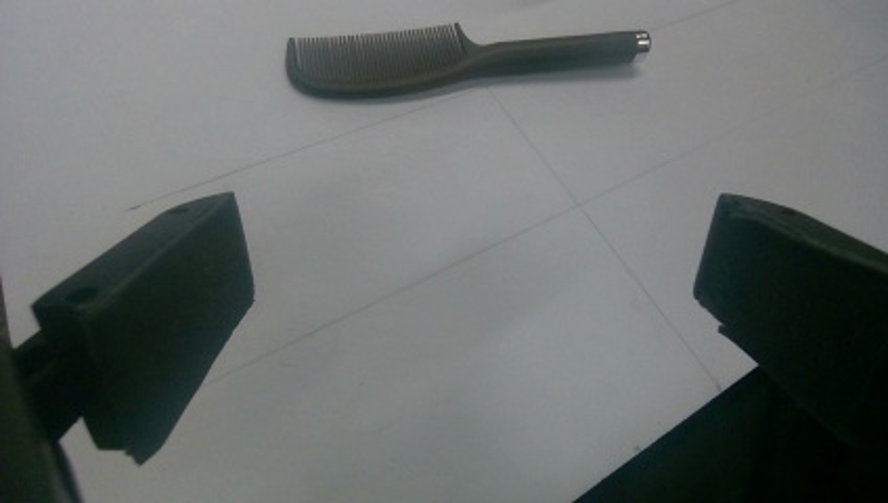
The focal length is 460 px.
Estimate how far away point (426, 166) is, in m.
0.23
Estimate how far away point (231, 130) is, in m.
0.23
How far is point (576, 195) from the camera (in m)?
0.24
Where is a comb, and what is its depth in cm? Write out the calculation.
Position in the image: (390, 63)
Opposite edges: (287, 71), (650, 39)
Size in pixels = √((650 − 287)² + (71 − 39)²) = 364 px
Actual size ≈ 21.5 cm
Distance from the camera = focal length × actual size ÷ size in pixels = 460 × 21.5 ÷ 364 = 27.2 cm
